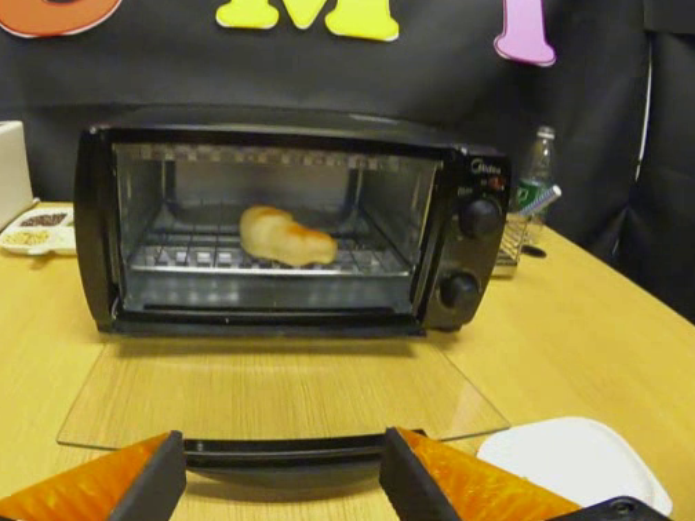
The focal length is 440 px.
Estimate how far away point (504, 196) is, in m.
0.308
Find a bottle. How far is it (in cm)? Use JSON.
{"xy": [535, 167], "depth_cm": 60.3}
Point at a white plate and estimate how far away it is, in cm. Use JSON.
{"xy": [574, 461], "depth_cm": 21.3}
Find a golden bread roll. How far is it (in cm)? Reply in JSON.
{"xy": [288, 237], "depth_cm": 34.9}
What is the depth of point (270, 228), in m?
0.351
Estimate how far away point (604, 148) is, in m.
0.793
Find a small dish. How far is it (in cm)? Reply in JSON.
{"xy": [39, 228], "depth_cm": 50.3}
